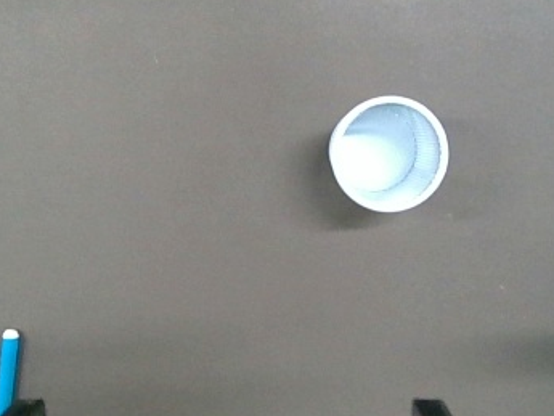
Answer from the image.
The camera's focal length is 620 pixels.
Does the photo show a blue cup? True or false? true
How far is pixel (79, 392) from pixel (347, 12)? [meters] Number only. 0.450
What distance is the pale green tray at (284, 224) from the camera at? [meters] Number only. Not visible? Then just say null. null
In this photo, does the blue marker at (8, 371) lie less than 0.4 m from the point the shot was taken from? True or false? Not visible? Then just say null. false
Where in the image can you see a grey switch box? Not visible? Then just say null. null
